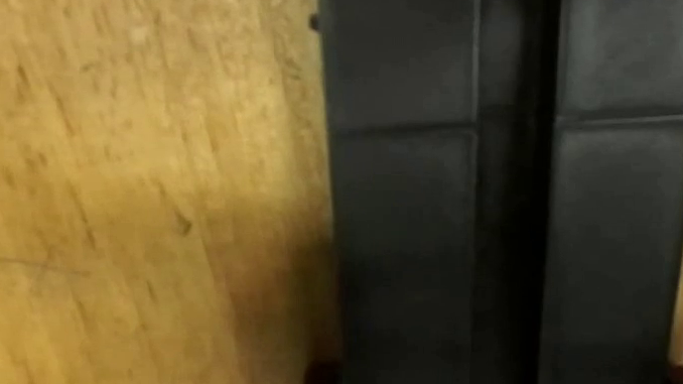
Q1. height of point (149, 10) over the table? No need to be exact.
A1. 0 cm.

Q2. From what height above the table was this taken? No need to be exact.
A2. 14 cm.

